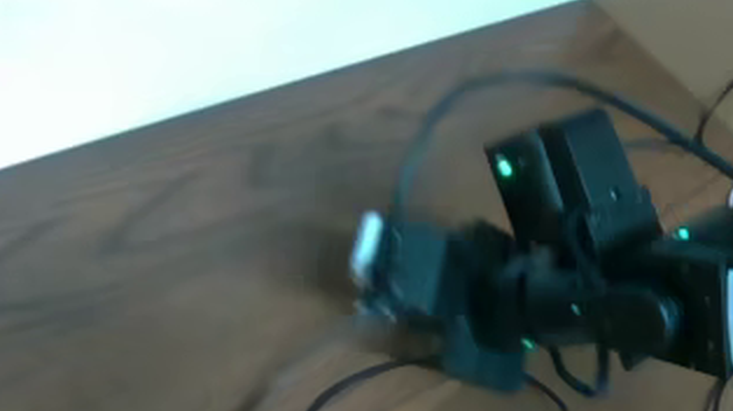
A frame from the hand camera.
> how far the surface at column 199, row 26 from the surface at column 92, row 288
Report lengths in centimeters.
23.0
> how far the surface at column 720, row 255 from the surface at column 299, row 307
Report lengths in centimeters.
35.3
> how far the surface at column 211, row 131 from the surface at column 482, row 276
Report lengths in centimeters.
33.1
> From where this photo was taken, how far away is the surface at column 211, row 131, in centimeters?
70.6
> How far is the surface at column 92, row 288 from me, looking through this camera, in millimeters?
576
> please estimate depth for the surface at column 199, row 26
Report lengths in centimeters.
65.2
